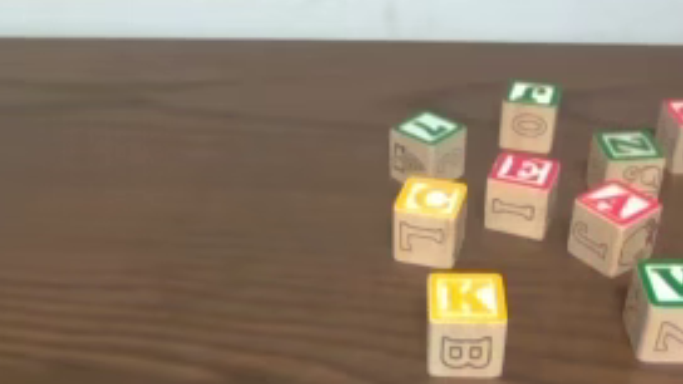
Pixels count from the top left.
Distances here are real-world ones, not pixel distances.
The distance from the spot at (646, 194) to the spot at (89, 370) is 25.8cm.
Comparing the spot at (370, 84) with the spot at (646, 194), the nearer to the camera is the spot at (646, 194).
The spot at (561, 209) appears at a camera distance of 42.1cm.
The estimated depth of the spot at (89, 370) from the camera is 33.8cm.
